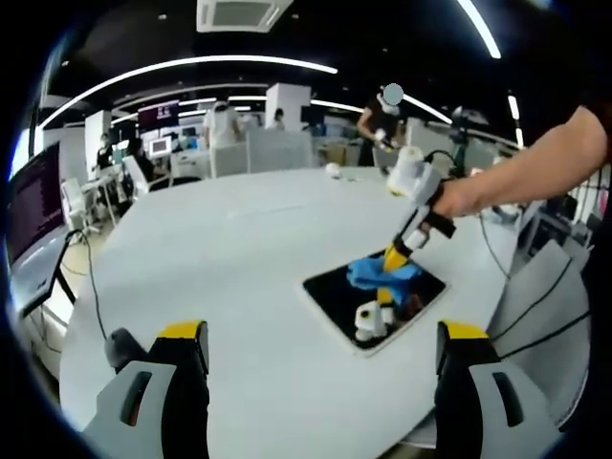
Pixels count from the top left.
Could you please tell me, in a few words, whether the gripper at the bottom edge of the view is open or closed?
Open, with jaws wide apart
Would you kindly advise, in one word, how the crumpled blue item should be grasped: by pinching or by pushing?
Pinching
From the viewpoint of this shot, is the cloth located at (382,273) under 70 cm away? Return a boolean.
true
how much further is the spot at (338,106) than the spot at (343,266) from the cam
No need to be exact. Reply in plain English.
Depth-wise, the spot at (338,106) exceeds the spot at (343,266) by 445 cm.
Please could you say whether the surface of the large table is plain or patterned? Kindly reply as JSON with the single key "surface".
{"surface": "plain"}
